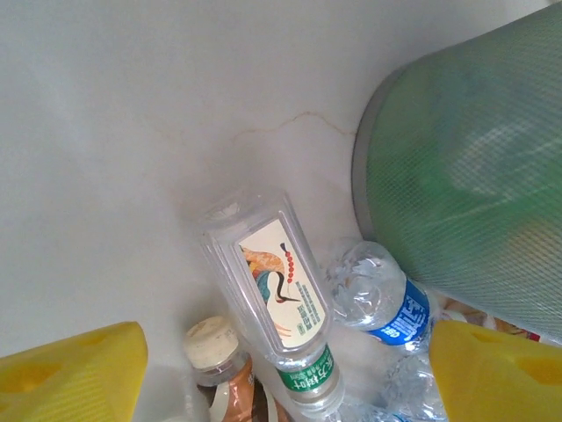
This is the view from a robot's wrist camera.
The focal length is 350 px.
Which way should the camera pan to push the blue label at (408,324) further from the centre of the view, right or left?
Left.
If only the left half of the picture were blacked out, would the blue label at (408,324) be mostly blacked out too?
No.
